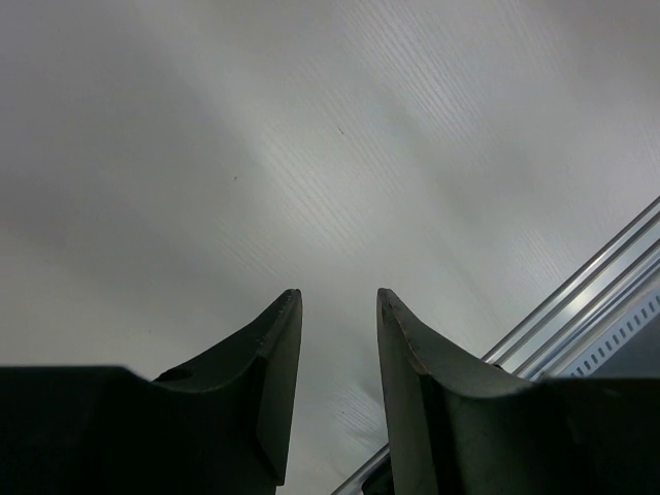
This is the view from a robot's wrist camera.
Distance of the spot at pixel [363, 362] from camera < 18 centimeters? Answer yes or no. no
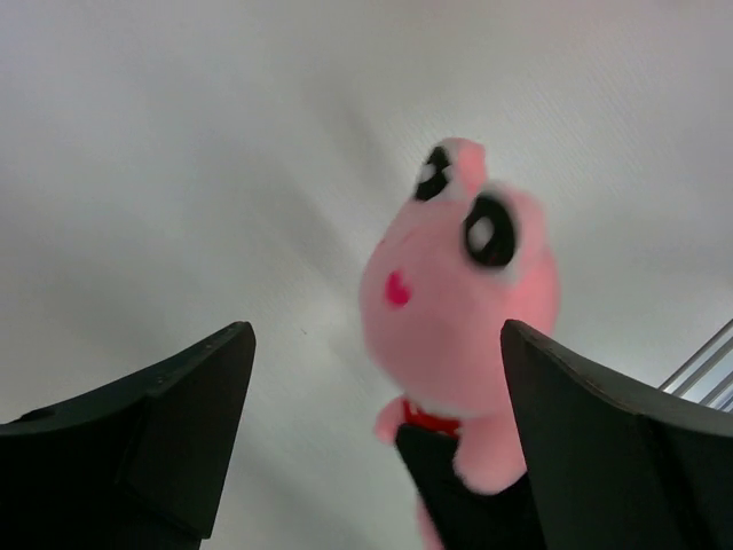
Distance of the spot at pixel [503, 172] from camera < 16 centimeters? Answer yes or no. no
